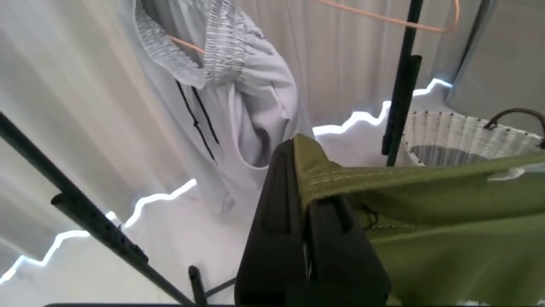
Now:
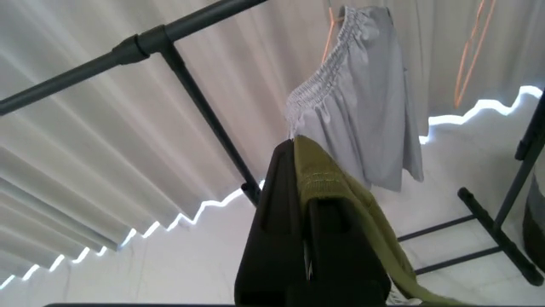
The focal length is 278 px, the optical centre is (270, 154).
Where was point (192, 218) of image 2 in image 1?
[40, 259]
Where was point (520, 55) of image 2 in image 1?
[380, 71]
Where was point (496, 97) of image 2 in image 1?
[366, 109]
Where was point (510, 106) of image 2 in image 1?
[377, 117]
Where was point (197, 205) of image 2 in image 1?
[50, 241]
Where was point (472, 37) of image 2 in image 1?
[341, 49]
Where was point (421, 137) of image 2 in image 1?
hidden
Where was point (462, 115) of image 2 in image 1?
[340, 125]
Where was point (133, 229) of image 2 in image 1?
out of view
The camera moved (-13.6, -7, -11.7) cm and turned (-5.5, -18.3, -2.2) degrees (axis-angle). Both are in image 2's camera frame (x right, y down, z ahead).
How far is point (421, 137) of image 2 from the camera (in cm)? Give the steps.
Same point in image 1: hidden, so can't triangulate
Depth ≈ 145.3 cm
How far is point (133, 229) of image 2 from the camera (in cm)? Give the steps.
Same point in image 1: out of view, so can't triangulate
Depth ≈ 166.4 cm
